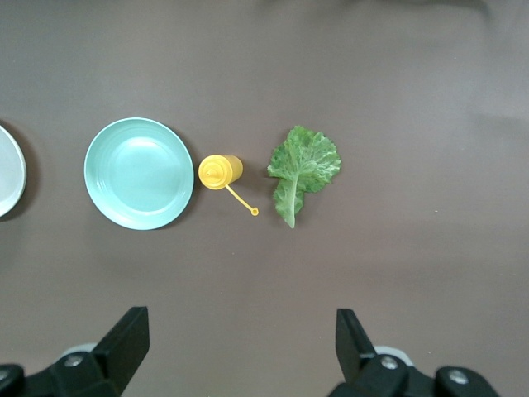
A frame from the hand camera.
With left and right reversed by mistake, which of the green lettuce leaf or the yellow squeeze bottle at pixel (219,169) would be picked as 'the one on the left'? the green lettuce leaf
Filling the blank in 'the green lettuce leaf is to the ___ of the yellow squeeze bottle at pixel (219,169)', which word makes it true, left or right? right
